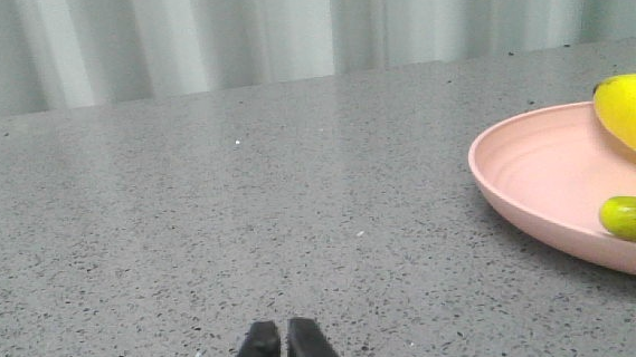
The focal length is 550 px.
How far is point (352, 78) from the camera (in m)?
0.632
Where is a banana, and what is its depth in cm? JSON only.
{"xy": [615, 95], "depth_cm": 32.8}
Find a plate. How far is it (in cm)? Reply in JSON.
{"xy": [548, 165], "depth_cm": 34.3}
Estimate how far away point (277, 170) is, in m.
0.407
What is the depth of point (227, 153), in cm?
45.2
